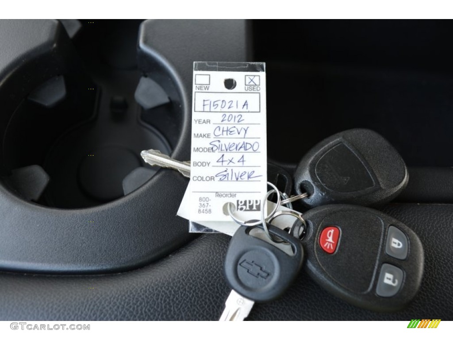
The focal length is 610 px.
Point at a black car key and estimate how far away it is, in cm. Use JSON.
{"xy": [363, 256], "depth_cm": 25.7}
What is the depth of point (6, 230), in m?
0.27
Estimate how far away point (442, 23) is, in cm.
34.5
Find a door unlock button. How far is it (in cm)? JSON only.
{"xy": [396, 243], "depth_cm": 25.9}
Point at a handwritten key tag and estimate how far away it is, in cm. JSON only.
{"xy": [228, 140], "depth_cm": 27.7}
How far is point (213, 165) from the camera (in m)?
0.28
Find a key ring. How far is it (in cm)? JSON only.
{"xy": [262, 210], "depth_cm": 26.4}
